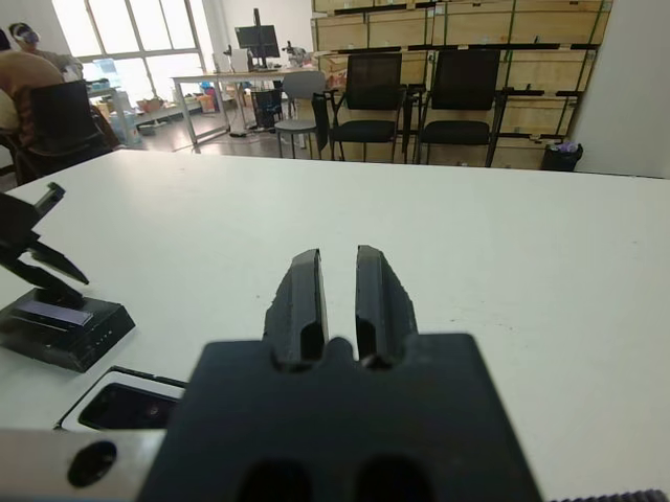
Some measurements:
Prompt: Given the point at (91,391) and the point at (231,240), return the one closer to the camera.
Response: Closer: the point at (91,391)

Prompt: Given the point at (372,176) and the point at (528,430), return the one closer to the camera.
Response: Closer: the point at (528,430)

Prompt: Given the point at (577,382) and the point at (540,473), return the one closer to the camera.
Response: Closer: the point at (540,473)

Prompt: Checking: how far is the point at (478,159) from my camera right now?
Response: I'd estimate 2443 mm.

